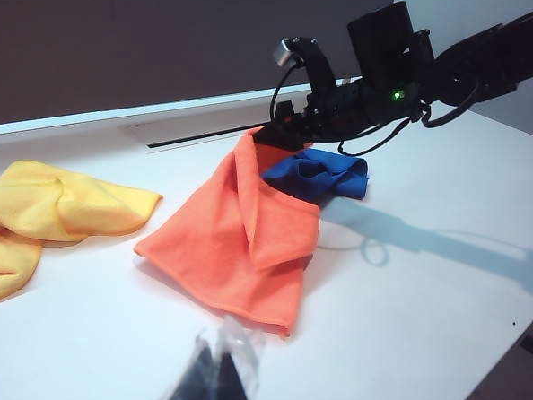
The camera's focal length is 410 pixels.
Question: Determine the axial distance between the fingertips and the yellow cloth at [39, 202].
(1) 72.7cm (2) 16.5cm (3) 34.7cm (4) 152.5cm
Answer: (3)

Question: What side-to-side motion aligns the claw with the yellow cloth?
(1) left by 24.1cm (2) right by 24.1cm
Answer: (1)

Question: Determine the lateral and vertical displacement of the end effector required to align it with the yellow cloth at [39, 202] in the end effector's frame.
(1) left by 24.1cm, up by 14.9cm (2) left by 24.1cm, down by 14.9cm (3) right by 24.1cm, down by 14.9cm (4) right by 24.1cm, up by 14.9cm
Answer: (2)

